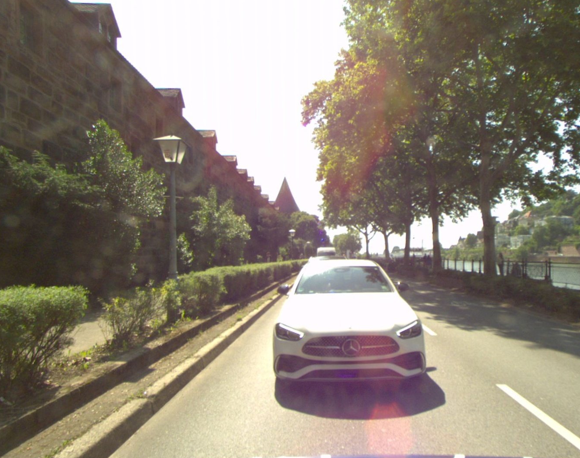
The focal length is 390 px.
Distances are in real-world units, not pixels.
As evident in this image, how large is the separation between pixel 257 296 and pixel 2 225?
21.9 feet

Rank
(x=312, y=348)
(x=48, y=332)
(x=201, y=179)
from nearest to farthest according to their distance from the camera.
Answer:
(x=48, y=332)
(x=312, y=348)
(x=201, y=179)

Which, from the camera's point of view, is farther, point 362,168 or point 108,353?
point 362,168

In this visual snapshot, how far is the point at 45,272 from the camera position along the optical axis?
30.1 ft

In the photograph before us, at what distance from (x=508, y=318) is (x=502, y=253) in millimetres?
19885

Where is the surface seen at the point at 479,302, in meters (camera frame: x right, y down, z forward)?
(6.94, 2.65, 13.55)

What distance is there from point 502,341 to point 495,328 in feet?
4.80

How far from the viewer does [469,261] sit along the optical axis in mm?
33317

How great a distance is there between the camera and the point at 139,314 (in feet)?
18.2

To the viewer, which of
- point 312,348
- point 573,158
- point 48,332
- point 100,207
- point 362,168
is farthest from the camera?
point 362,168

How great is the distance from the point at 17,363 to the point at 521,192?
111 ft

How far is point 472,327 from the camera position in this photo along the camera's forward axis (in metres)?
8.55

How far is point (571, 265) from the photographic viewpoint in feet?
50.1

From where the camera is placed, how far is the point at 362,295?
5.98m

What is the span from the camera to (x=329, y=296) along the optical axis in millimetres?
7561

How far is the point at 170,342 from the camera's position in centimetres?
605

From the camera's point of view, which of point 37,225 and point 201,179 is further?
point 201,179

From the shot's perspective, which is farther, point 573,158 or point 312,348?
point 573,158

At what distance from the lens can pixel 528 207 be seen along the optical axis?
2783 centimetres

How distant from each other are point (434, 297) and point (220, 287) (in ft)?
31.3

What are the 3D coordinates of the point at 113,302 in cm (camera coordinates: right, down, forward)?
(-500, 216, 1177)

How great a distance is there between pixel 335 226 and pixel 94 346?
235ft

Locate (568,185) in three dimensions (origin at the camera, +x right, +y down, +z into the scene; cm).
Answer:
(1854, -284, 2469)
